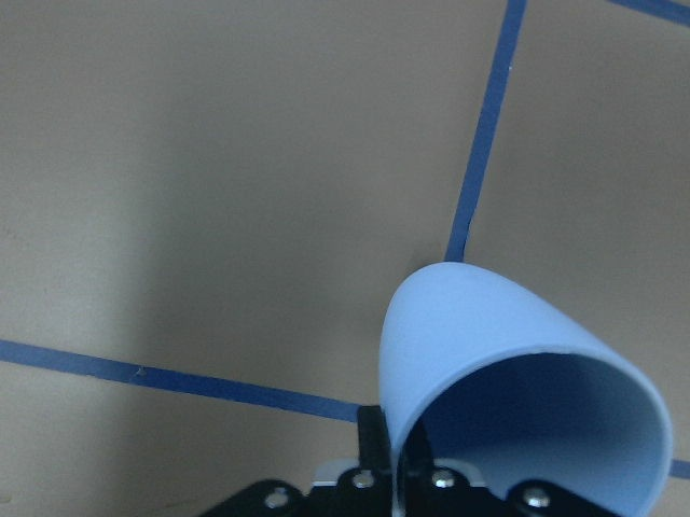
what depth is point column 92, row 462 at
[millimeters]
241 mm.
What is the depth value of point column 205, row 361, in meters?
0.243 m.
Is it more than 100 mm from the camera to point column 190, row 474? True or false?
True.
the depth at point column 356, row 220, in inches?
9.7 in.
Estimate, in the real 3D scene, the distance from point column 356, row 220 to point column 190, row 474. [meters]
0.151 m.
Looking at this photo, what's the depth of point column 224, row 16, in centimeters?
23.1 cm.
